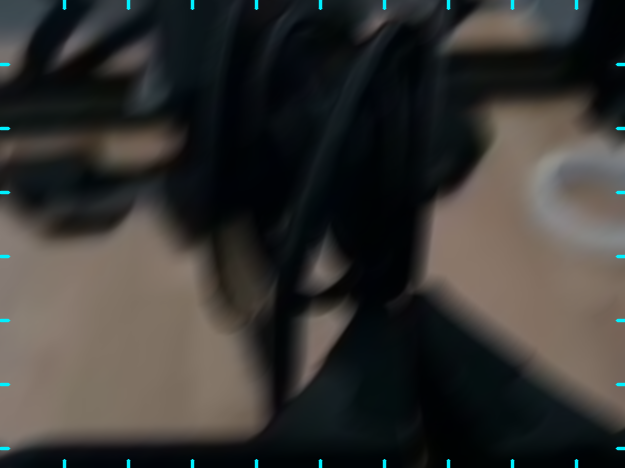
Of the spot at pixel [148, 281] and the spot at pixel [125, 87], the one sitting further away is the spot at pixel [125, 87].
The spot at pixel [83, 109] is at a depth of 22.1 inches.
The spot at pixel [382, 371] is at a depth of 2.8 inches.
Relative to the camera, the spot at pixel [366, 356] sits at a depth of 3.0 inches.
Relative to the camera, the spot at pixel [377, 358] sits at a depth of 3.0 inches.
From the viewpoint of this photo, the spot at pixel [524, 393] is 2.6 inches away.
